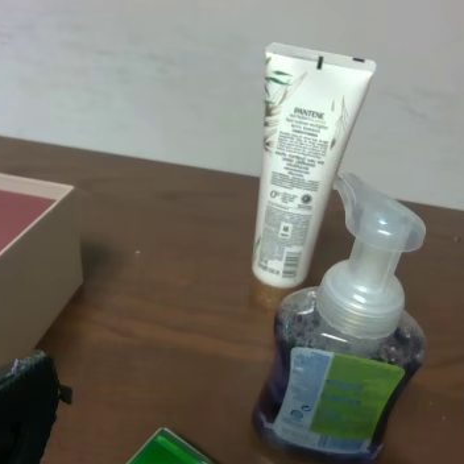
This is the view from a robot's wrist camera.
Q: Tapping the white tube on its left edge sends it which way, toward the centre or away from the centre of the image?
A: away from the centre
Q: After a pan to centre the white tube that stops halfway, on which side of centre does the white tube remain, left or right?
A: right
